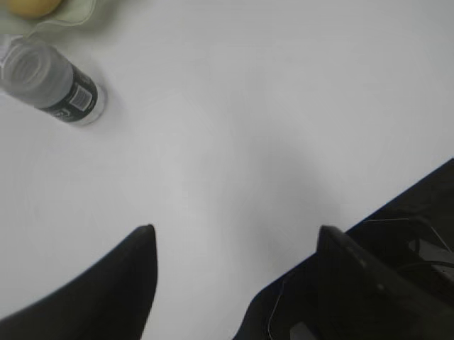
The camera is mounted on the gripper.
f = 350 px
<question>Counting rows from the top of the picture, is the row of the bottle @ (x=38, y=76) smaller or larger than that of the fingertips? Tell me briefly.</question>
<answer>The row number is smaller for the bottle @ (x=38, y=76).</answer>
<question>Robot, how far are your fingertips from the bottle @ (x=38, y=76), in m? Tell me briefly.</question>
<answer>Looks like 0.271m.</answer>
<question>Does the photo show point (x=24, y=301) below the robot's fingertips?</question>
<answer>Yes.</answer>
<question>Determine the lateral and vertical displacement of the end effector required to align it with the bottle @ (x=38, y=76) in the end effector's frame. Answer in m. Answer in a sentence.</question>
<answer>It's 0.168m to the left and 0.032m up.</answer>
